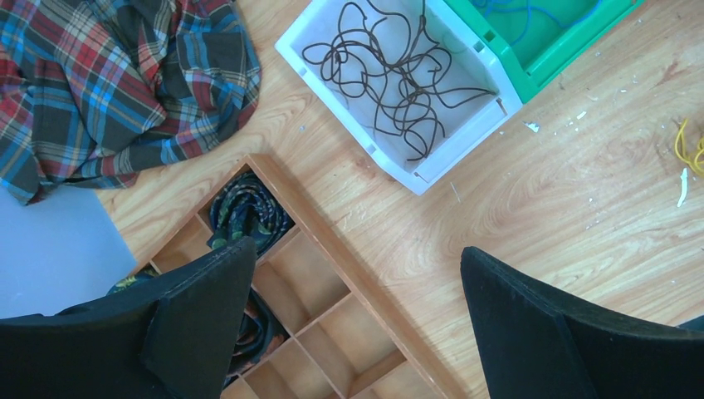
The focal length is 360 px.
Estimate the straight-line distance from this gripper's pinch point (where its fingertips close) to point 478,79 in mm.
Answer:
230

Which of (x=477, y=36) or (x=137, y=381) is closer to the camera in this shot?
(x=137, y=381)

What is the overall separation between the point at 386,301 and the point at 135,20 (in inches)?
15.83

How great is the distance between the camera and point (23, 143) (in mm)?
404

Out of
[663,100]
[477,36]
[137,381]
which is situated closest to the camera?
[137,381]

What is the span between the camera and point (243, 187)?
14.02 inches

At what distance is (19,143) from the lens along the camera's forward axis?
0.406 m

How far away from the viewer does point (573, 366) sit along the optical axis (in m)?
0.070

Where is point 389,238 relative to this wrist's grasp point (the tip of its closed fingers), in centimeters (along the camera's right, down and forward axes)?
(3.4, 1.8, 23.2)

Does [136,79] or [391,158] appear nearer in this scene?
[391,158]

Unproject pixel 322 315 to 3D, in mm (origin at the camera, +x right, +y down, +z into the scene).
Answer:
(-36, 112, 357)

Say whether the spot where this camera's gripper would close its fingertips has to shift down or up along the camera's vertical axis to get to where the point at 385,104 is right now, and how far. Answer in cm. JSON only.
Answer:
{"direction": "up", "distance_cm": 11.6}

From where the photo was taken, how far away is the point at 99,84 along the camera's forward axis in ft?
1.234

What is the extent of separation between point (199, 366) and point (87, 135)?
420 millimetres

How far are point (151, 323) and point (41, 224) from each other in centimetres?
49.4

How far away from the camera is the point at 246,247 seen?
140 millimetres

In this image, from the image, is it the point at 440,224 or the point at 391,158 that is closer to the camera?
the point at 391,158

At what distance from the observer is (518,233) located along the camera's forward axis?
350 mm

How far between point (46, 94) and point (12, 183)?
127 millimetres

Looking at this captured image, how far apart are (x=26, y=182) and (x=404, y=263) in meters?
0.449

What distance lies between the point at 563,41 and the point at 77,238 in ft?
1.914

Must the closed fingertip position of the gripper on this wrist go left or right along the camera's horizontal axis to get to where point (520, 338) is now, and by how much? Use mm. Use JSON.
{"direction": "right", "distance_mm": 43}

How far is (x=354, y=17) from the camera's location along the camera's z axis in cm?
34.3

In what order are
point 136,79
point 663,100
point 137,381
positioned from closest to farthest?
1. point 137,381
2. point 663,100
3. point 136,79

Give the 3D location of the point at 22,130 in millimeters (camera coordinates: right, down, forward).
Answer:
(-383, -82, 404)

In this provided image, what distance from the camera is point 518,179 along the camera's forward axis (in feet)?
1.132

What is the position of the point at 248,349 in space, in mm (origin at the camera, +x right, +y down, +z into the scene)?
(-112, 149, 364)
